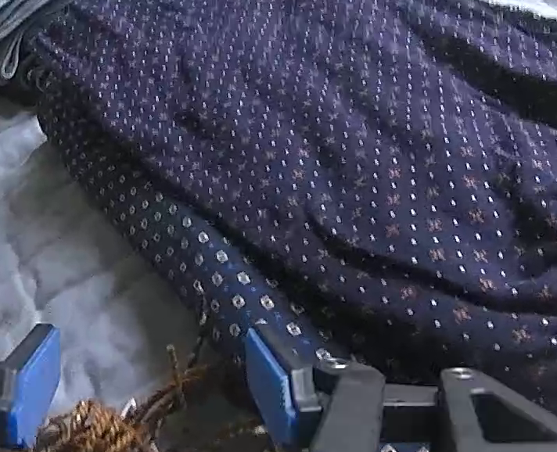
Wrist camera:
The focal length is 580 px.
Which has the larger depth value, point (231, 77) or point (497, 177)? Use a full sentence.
Measured from the camera, the farther of point (231, 77) and point (497, 177) is point (231, 77).
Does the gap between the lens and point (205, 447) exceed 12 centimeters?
yes
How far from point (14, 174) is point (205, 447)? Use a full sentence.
The distance separating point (205, 447) and point (14, 174) is roughly 33.5 centimeters.
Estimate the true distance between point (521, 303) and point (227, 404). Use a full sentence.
Taking depth into account, point (521, 303) and point (227, 404) are 14.4 centimeters apart.
